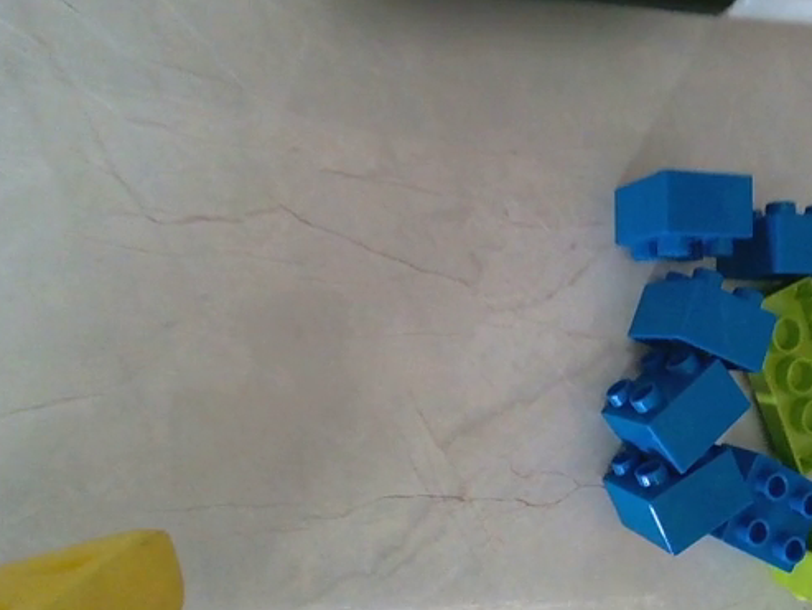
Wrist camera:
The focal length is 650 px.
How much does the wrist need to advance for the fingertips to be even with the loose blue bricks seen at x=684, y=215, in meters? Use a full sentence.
The forward offset of the loose blue bricks seen at x=684, y=215 from the gripper's fingertips along the gripper's pointing direction is 0.116 m.

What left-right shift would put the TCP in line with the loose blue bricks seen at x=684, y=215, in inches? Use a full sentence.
For the fingers to line up with the loose blue bricks seen at x=684, y=215, the hand should shift 2.2 in right.

